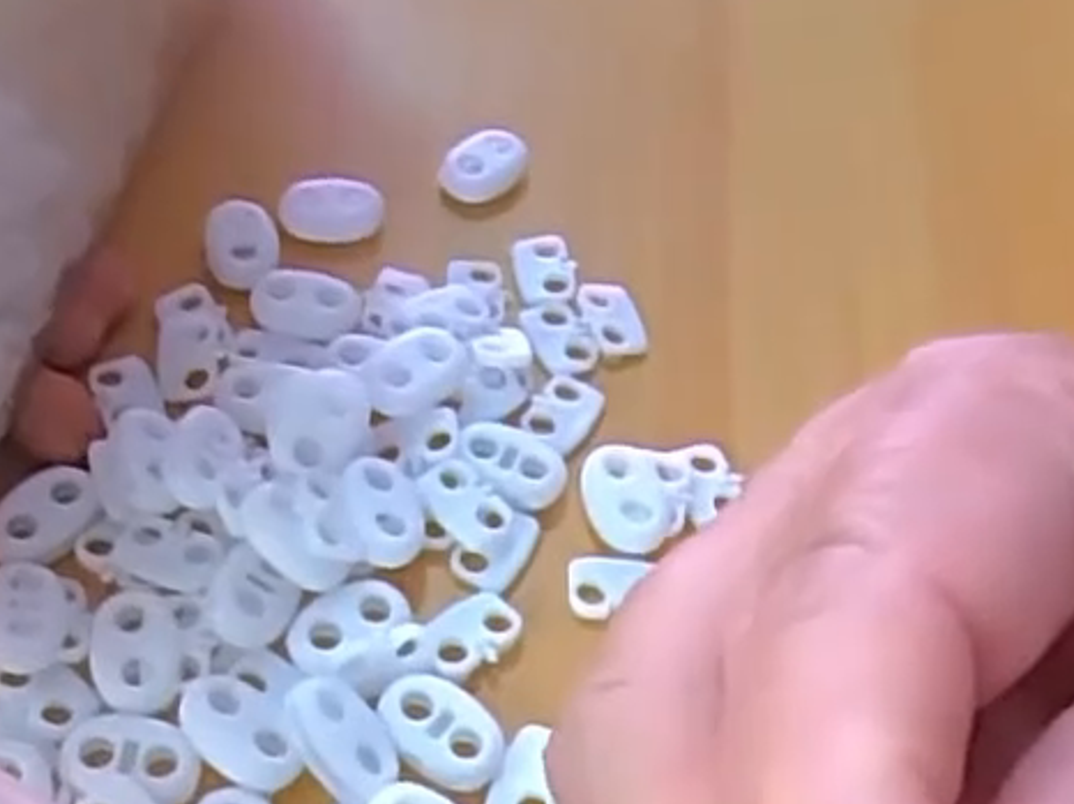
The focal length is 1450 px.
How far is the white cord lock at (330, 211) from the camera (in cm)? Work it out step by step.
Edge pixels: (276, 211), (385, 211)
Real size: about 2.3 cm
Size in the image = 385 - 276 = 109 px
Distance from the camera = focal length * real size / size in the image = 1450 * 2.3 / 109 = 30.6 cm
